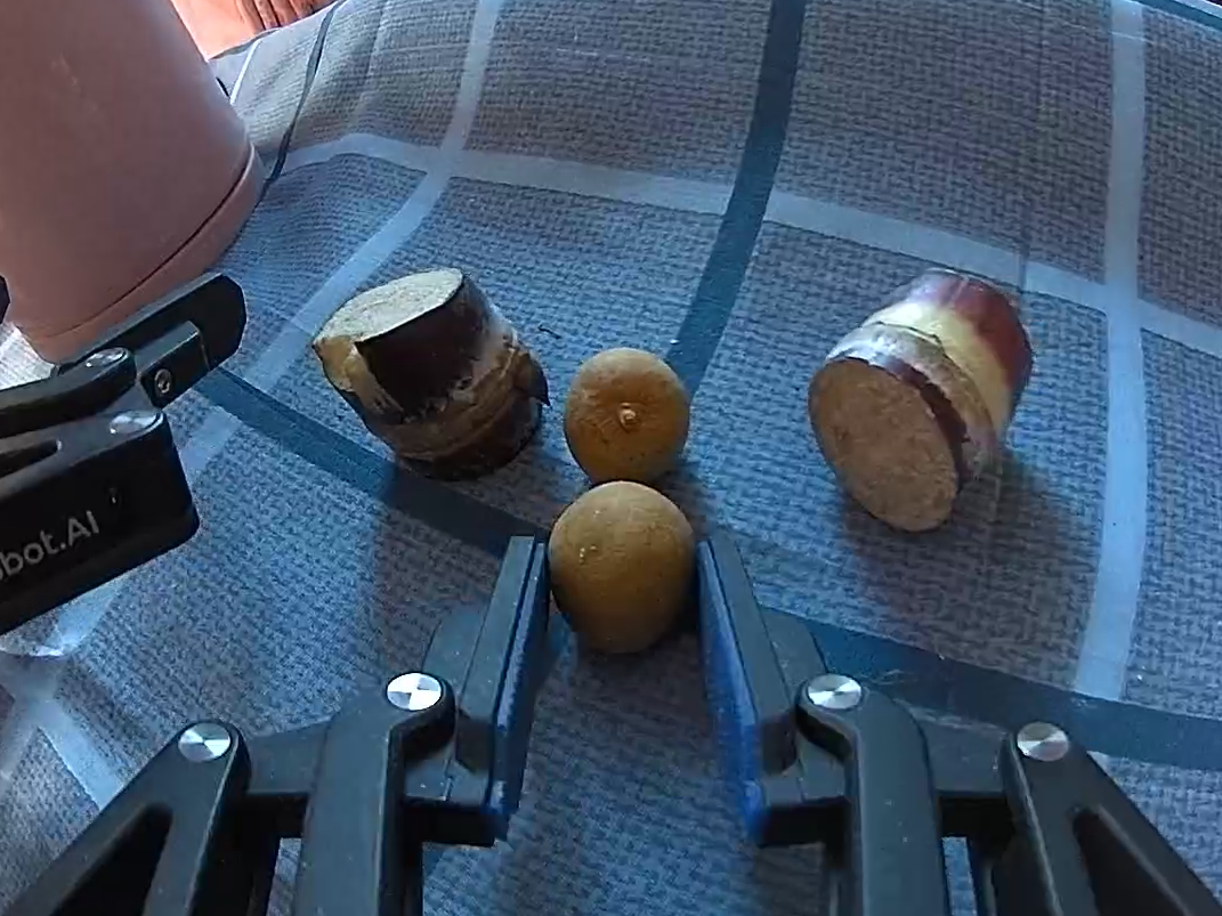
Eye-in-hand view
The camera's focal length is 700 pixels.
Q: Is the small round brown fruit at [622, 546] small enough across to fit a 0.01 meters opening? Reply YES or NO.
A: NO
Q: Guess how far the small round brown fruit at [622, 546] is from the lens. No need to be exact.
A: 0.11 meters
